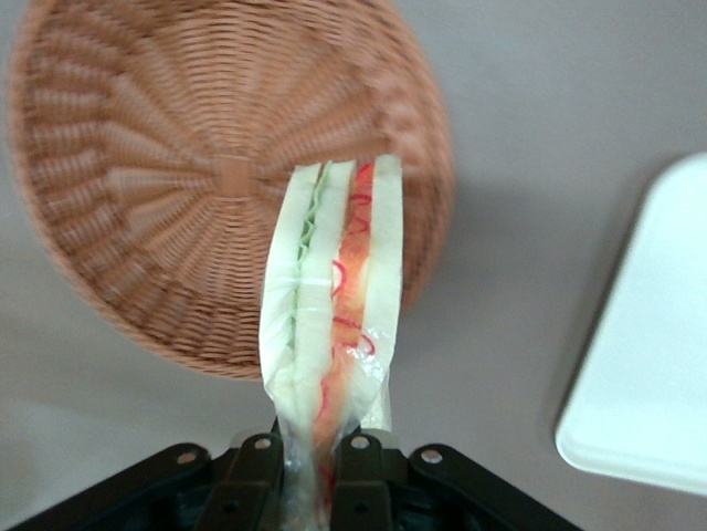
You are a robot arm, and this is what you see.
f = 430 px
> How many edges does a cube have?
12
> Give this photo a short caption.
Gripper holding a wrapped sandwich
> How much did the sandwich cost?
Can't tell from the photo.
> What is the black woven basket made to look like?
The basket isn't black; it's light brown.
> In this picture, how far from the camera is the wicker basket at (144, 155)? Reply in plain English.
The depth at the wicker basket at (144, 155) is 316 mm.
